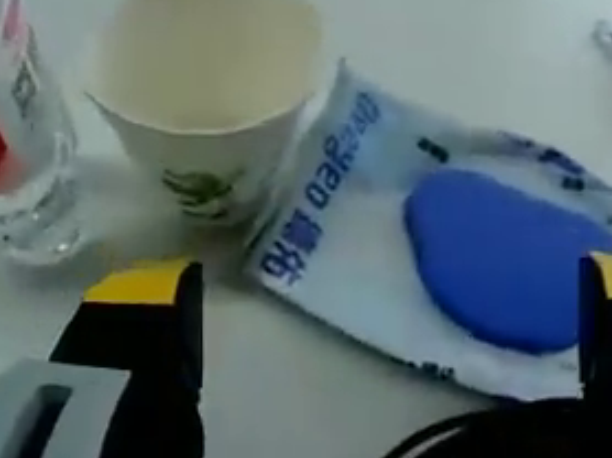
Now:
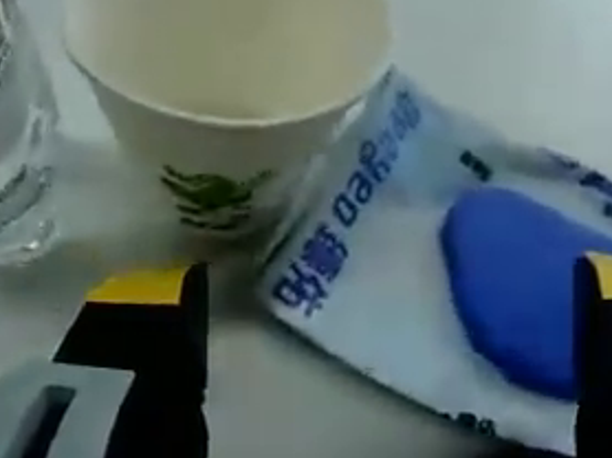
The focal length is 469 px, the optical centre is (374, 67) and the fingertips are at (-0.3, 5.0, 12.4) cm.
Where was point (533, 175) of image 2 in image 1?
[491, 155]
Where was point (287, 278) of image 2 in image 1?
[271, 253]
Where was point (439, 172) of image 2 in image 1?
[399, 160]
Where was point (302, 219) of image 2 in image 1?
[280, 206]
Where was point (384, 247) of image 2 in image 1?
[353, 226]
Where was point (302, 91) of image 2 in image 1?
[264, 99]
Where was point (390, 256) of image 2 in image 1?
[359, 234]
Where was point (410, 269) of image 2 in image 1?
[377, 244]
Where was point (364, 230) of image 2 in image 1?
[334, 212]
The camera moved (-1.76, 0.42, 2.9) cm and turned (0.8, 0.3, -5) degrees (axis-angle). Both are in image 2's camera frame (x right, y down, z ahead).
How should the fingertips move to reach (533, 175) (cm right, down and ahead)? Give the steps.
Match in image 1: (491, 155)
Lens distortion: too large to triangulate
Depth by eye ~ 18.9 cm
Right of the camera ~ 6.8 cm
Down from the camera ~ 4.6 cm
From the fingertips = (right, down, depth) - fingertips = (6.8, 4.6, 18.9) - (-0.3, 5.0, 12.4) = (7.1, -0.4, 6.5) cm
Would closing now pinch that exact spot? no
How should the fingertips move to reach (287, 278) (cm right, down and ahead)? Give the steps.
Match in image 1: (271, 253)
Lens distortion: too large to triangulate
Depth by eye ~ 12.4 cm
Right of the camera ~ -2.5 cm
Down from the camera ~ 6.1 cm
From the fingertips = (right, down, depth) - fingertips = (-2.5, 6.1, 12.4) - (-0.3, 5.0, 12.4) = (-2.2, 1.1, 0.0) cm
Would closing now pinch that exact spot? maybe
